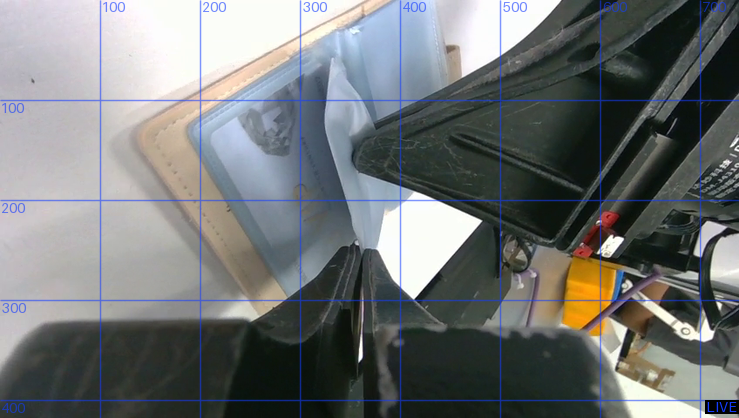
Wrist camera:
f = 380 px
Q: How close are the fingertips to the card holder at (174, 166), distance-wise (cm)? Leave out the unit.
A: 7.3
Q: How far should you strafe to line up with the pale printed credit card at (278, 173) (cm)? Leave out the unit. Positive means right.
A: -3.2
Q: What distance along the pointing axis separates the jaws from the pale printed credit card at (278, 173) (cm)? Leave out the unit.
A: 2.1
